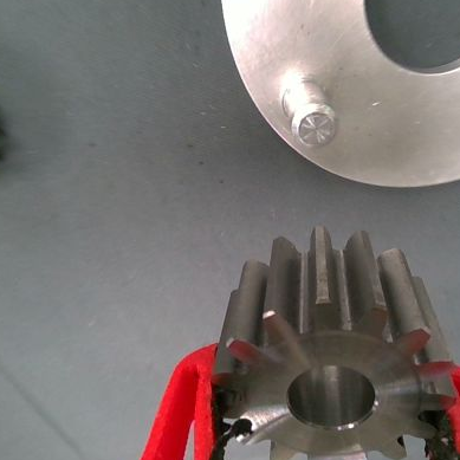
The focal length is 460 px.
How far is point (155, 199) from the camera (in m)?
0.189
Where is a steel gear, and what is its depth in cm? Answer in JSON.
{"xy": [332, 356], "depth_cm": 7.6}
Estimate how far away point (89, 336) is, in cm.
23.4
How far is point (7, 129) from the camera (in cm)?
16.7
